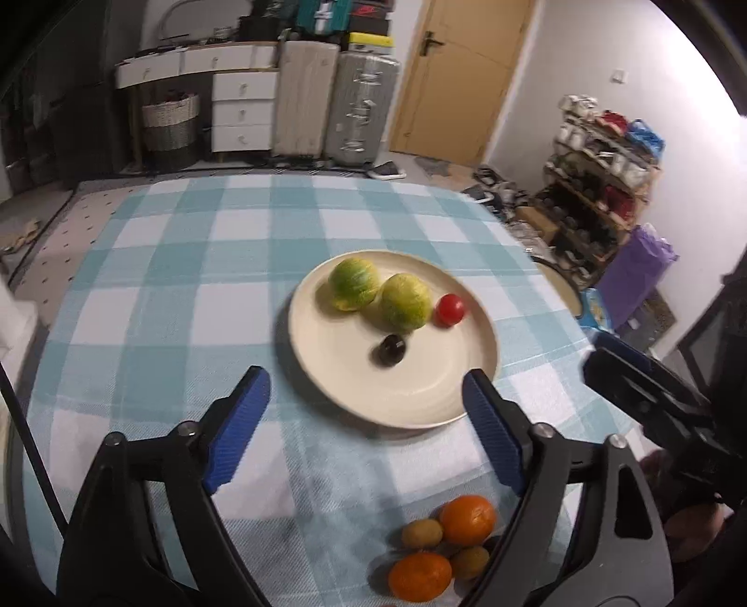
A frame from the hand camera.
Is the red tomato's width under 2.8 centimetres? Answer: No.
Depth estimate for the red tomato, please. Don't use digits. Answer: Thirty-six centimetres.
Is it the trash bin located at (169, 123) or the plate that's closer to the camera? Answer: The plate.
